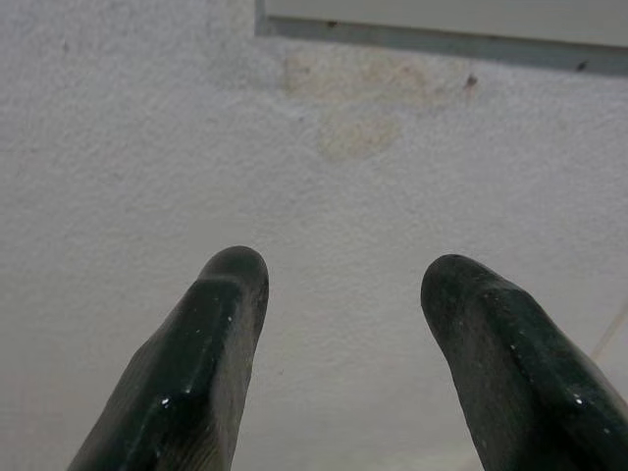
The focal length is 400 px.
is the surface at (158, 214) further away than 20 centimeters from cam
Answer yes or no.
No.
